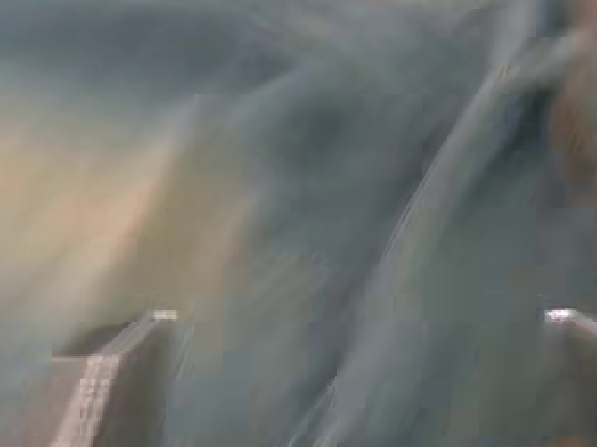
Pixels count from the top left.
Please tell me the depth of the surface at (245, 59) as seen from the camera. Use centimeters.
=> 28.5 centimeters
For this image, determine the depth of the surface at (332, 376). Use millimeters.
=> 189 millimeters
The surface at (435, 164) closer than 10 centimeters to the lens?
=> no
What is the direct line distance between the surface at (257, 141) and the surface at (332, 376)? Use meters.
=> 0.097 meters
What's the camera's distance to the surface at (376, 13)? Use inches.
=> 13.0 inches
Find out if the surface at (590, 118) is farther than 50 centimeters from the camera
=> no
